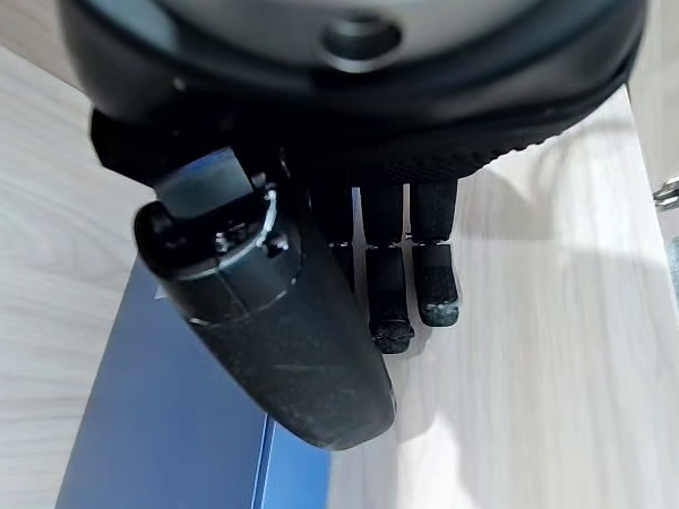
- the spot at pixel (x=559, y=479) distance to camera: 10 cm
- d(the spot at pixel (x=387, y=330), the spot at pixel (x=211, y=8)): 11 cm
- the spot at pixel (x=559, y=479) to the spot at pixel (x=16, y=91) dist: 41 cm
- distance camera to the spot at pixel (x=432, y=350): 13 cm
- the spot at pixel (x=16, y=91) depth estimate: 27 cm
